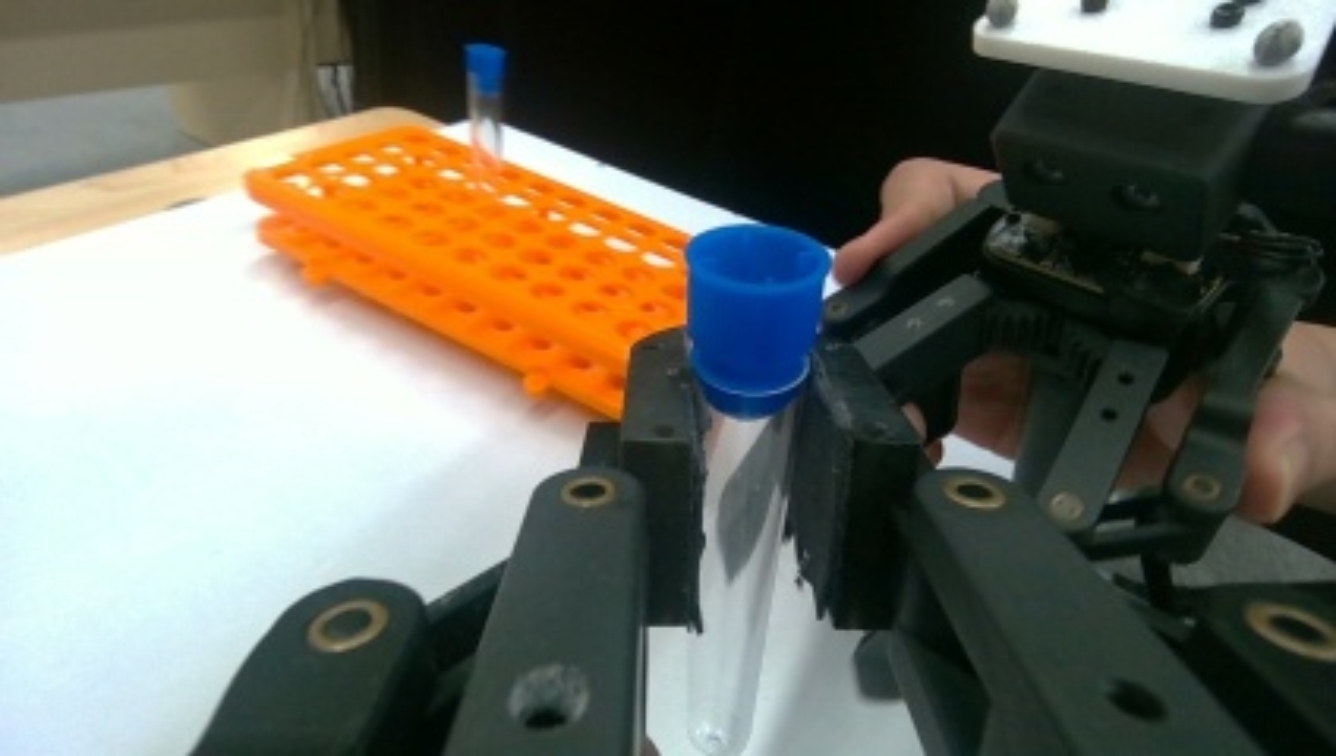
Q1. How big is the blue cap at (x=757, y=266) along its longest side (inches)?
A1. 1.0 inches

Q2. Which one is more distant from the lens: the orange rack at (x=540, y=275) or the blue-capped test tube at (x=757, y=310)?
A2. the orange rack

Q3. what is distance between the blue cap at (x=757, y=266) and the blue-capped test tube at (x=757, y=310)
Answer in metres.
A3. 0.013 metres

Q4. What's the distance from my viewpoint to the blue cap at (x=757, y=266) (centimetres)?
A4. 9.8 centimetres

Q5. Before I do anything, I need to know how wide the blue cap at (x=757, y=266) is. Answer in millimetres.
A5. 17 millimetres

